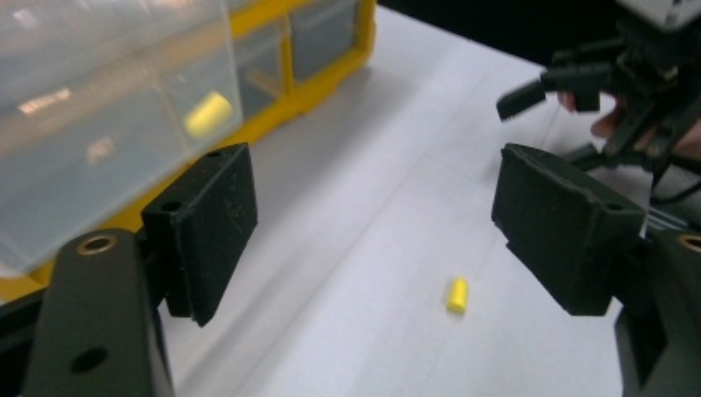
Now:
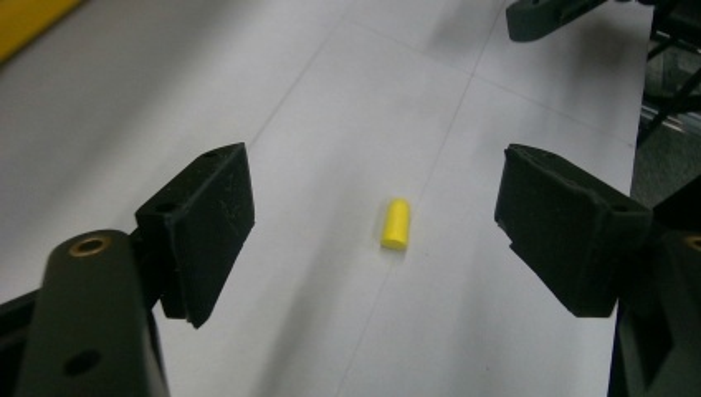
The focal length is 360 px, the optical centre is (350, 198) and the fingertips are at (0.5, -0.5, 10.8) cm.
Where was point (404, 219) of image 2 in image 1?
[464, 290]
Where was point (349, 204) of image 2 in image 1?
[425, 277]
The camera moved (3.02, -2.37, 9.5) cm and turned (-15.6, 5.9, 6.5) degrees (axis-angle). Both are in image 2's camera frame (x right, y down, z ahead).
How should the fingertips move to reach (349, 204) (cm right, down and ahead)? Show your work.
Same point in image 1: (425, 277)
Lens distortion: small
Without the rotation = (425, 277) rotated by (15.6, -5.9, -6.5) degrees = (388, 171)
Parallax in x = 388 - 349 = 39 px
Pixels from centre = 388 - 350 = 38 px
Depth = (focal length * move right - pixels from centre * move ahead) / parallax = (360 * 3.02 - 38 * 9.5) / 39 = (1087.2 - 361) / 39 = 726.2 / 39 = 18.6 cm
Right of the camera = (x - centre x) * depth / focal length = (349 - 350) * 18.6 / 360 = -0.1 cm
Down from the camera = (y - centre y) * depth / focal length = (204 - 198) * 18.6 / 360 = 0.3 cm
From the fingertips = (right, down, depth) - fingertips = (-0.1, 0.3, 18.6) - (0.5, -0.5, 10.8) = (-0.6, 0.8, 7.8) cm
If I closed now, would that point be between the fingertips? no
